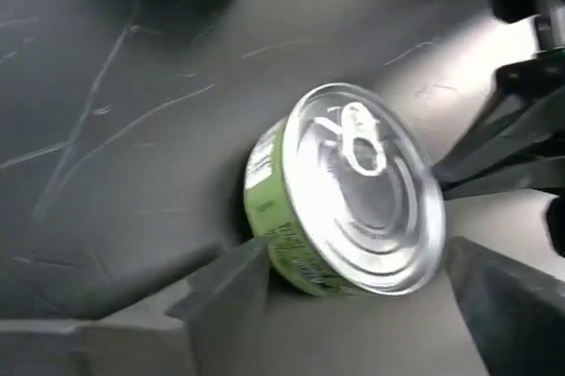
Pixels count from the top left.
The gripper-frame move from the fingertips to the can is 0.1 in to the left, 0.4 in up and 1.0 in forward.
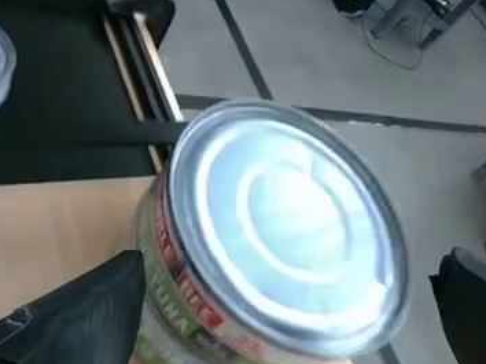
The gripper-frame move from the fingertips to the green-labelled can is 0.2 in to the left, 0.0 in up and 0.5 in forward.
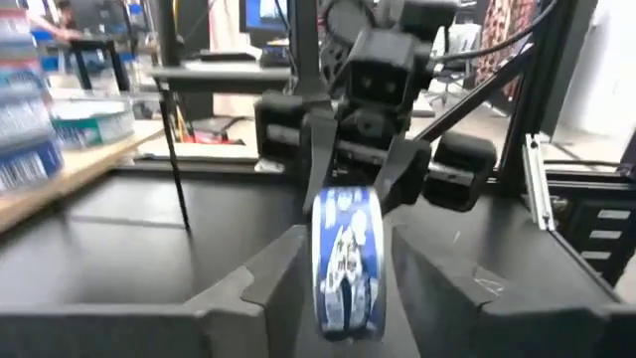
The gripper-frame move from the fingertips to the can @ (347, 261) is 0.1 in to the left, 0.2 in down and 0.2 in back.
